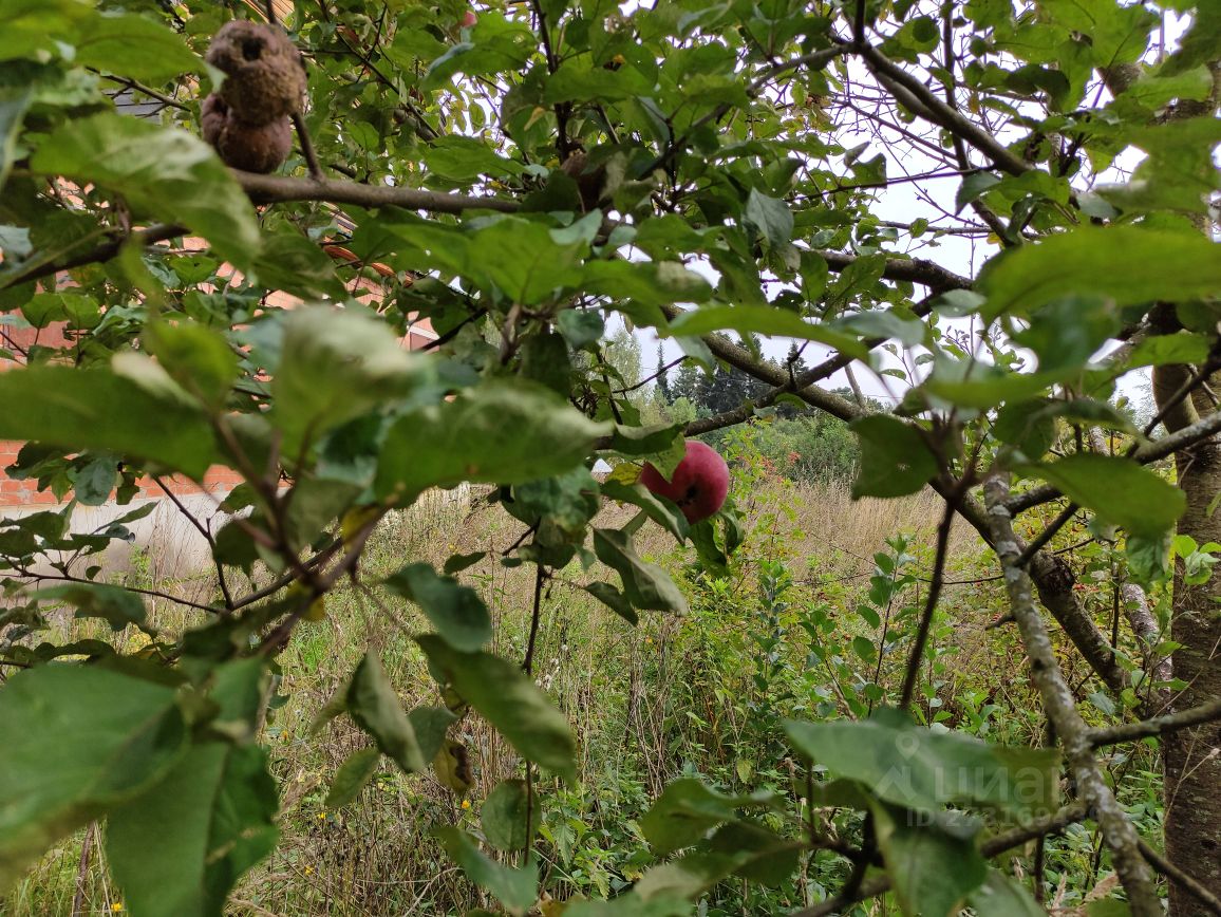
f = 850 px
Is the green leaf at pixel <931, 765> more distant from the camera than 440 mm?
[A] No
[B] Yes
A

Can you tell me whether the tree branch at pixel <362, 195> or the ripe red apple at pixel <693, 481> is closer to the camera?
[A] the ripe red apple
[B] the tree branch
B

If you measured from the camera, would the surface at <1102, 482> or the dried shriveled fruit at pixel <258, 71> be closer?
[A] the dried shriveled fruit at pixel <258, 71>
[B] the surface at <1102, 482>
B

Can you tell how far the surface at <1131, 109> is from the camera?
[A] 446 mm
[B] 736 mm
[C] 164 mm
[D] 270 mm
A

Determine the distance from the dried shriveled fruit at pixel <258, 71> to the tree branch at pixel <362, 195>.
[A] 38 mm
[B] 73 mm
B

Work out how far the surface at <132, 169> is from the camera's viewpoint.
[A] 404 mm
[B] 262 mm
B

